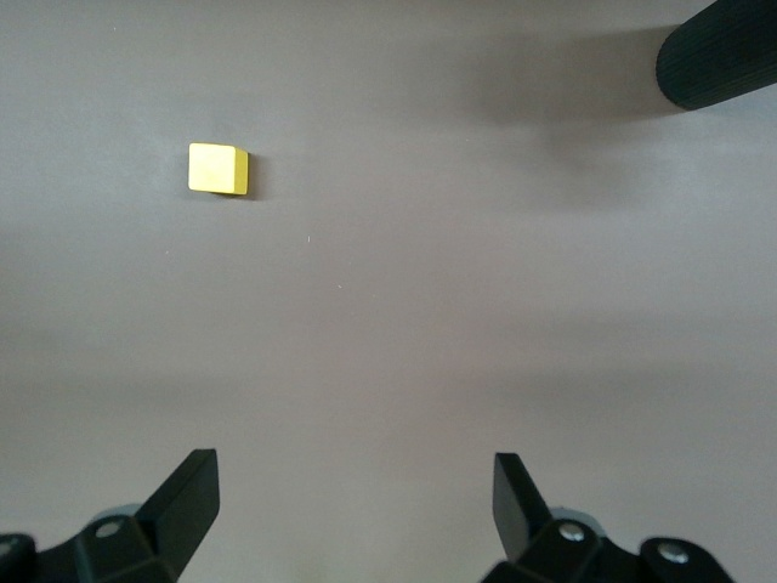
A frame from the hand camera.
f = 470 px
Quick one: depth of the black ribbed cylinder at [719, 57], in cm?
Maybe 42.1 cm.
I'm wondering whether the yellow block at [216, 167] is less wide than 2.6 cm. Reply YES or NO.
NO
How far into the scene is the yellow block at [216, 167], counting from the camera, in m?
It's roughly 0.500 m from the lens.
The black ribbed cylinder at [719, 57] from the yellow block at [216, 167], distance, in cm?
49.6 cm
